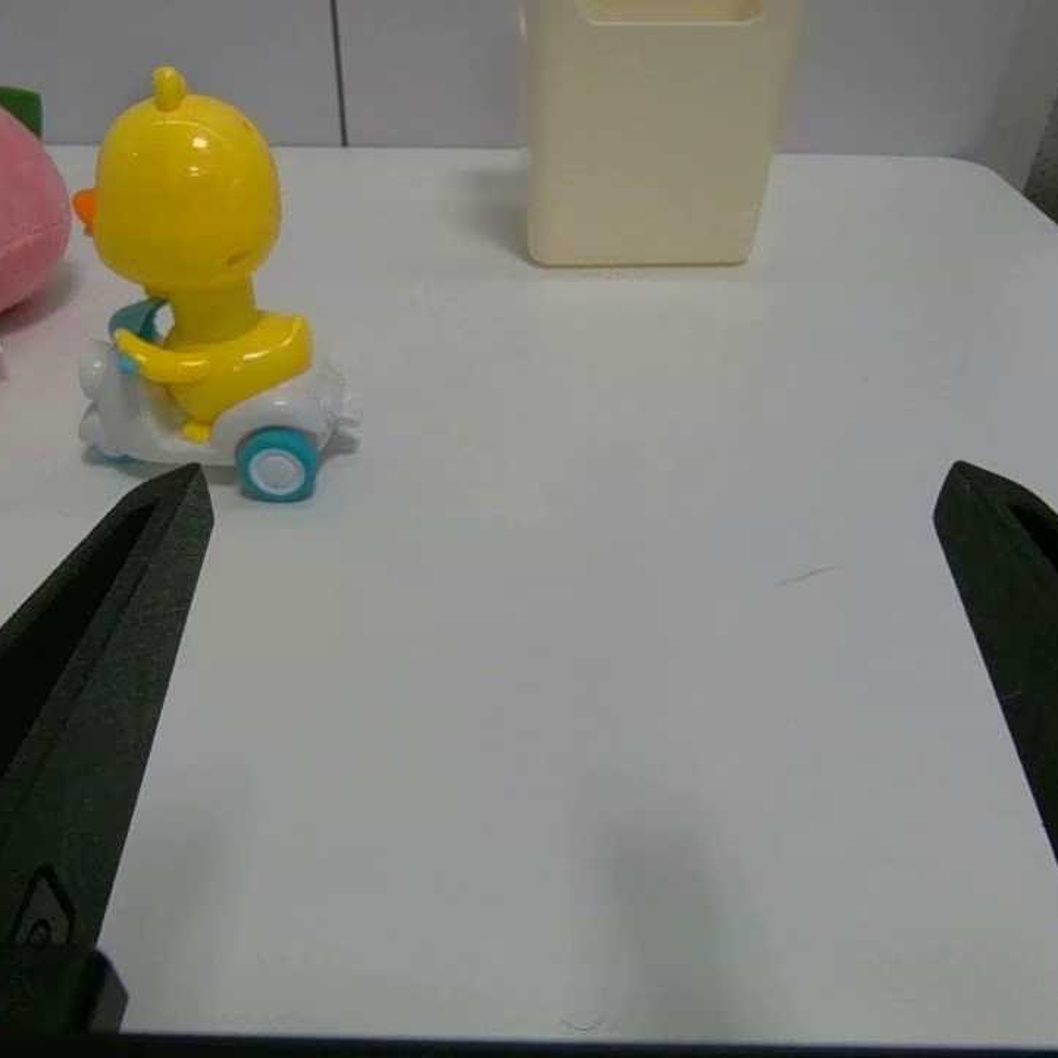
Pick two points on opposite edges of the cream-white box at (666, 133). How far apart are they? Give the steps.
Actual size ≈ 11.2 cm
Opposite edges: (529, 133), (779, 133)
Size in the image = 779 - 529 = 250 px
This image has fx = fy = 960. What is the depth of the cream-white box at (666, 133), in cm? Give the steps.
Distance from the camera = focal length × actual size / size in the image = 960 × 11.2 / 250 = 43.0 cm
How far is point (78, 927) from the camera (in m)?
0.081
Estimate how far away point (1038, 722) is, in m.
0.093
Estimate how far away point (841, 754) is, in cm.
23.2
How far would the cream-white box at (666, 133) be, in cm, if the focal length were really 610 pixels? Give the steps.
Distance from the camera = focal length × actual size / size in the image = 610 × 11.2 / 250 = 27.3 cm
